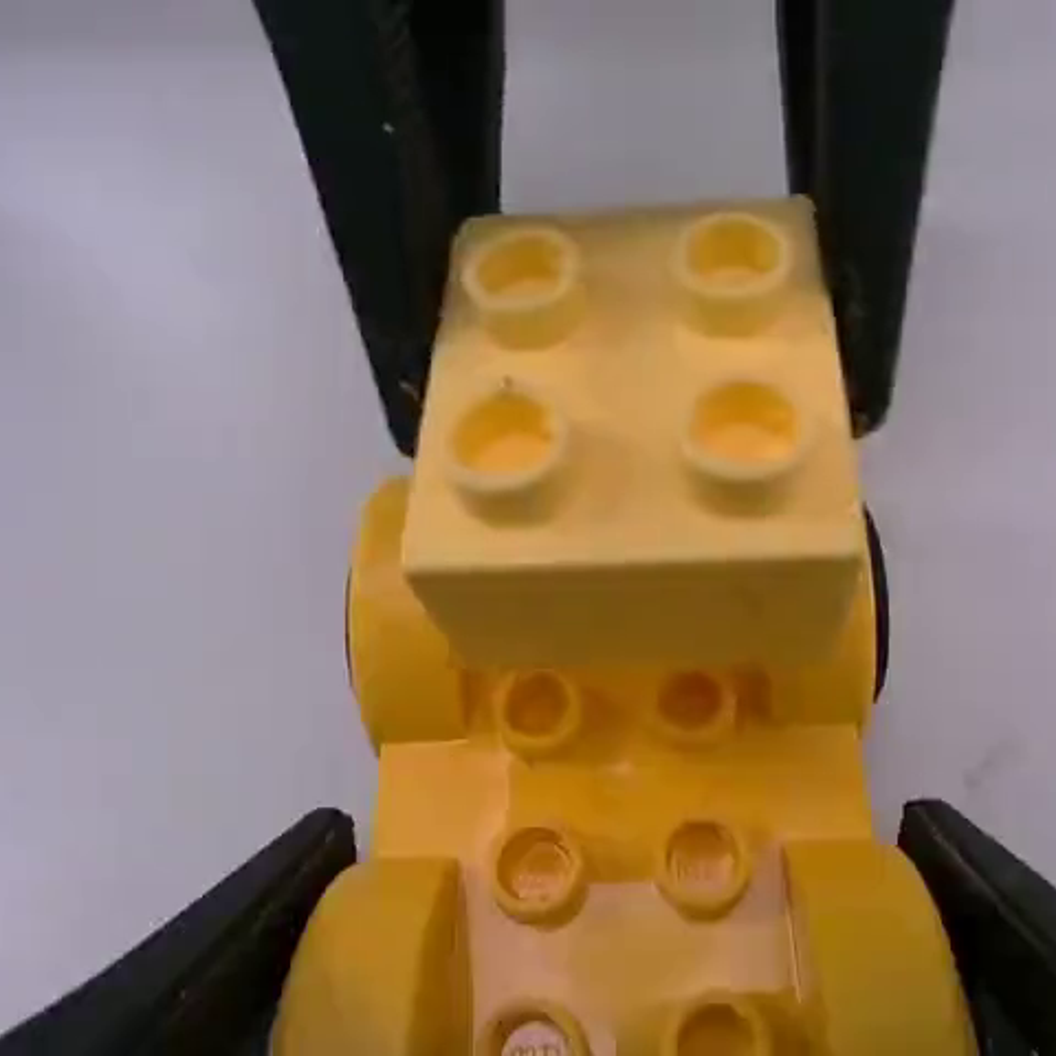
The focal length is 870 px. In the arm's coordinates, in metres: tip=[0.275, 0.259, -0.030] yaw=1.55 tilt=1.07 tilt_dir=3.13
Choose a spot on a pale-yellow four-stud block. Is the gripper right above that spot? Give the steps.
Pale-yellow four-stud block: pixel (630, 606)
Spot straight below the gripper: (633, 854)
Offset right in the image ~ 0.001 m
Offset up in the image ~ 0.007 m
Image right, in the arm's axes = (cos(yaw), sin(yaw)) = (cos(1.55), sin(1.55)) = (0.021, 1.000)
Image up, in the arm's axes = (-sin(yaw), cos(yaw)) = (-1.000, 0.021)
Move = offset right * image right + offset up * image up = 0.001 * (0.021, 1.000) + 0.007 * (-1.000, 0.021) = (-0.007, 0.001) m
Target = tip + move = (0.275, 0.259) + (-0.007, 0.001) = (0.268, 0.260) m
Distance to move = sqrt((-0.007)**2 + 0.001**2) = 0.007 m
Lined up (within 0.02 m)? 0.007 < 0.02, so yes
